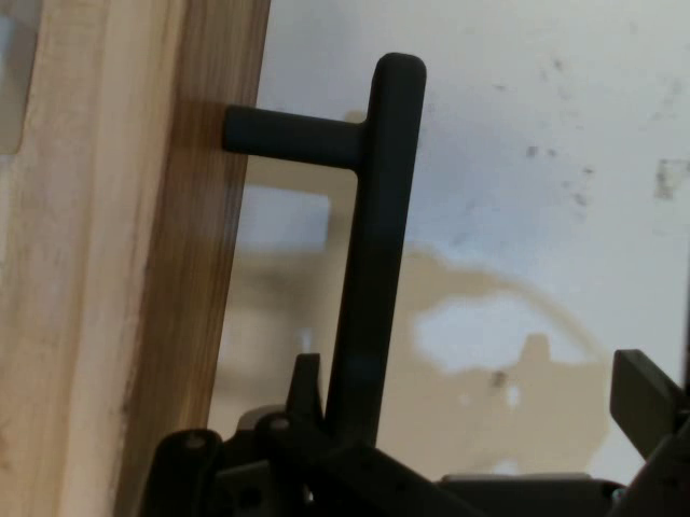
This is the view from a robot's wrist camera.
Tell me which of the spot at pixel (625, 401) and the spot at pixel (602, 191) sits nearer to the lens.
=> spot at pixel (625, 401)
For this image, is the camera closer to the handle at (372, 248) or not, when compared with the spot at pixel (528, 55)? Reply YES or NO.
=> YES
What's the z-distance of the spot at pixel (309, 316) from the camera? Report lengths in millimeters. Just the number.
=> 252
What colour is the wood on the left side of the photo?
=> Light brown
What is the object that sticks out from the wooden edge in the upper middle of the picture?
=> A bar handle
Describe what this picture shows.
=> A dark bar handle is attached to a wooden surface on the left, above a pale, stained surface, with black gripper parts along the bottom edge.
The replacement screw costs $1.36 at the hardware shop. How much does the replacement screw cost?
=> $1.36
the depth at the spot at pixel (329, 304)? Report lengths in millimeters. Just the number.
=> 252
